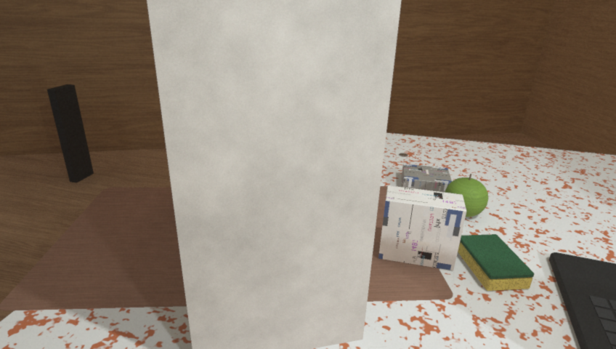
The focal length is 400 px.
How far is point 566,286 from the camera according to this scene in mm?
464

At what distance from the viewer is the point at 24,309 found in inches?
16.67

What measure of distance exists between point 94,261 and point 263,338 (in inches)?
10.63

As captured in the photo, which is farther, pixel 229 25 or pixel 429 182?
pixel 429 182

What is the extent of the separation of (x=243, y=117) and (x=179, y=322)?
0.254m

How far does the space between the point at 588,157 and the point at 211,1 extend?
3.095 feet

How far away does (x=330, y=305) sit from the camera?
369mm

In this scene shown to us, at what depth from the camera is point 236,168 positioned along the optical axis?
0.290 m

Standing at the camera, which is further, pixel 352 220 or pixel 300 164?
pixel 352 220

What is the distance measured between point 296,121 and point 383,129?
0.228 ft

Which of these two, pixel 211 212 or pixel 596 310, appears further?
pixel 596 310

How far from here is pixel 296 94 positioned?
10.97 inches

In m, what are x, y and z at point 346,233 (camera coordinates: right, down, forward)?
(0.033, 0.051, 0.339)

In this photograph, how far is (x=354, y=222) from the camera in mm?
337

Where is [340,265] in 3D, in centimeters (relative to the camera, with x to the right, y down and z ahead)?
(2.9, 8.1, 35.2)

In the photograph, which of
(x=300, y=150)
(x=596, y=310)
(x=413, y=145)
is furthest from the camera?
(x=413, y=145)

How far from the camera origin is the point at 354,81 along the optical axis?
11.22 inches

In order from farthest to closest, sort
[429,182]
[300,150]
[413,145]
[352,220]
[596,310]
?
1. [413,145]
2. [429,182]
3. [596,310]
4. [352,220]
5. [300,150]

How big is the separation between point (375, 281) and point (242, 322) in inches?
7.46

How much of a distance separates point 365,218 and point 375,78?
119mm

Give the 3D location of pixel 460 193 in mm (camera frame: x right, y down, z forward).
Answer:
(232, 28, 601)

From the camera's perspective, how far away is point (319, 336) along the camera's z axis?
38.2 centimetres

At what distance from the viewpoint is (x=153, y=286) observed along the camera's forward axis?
461mm
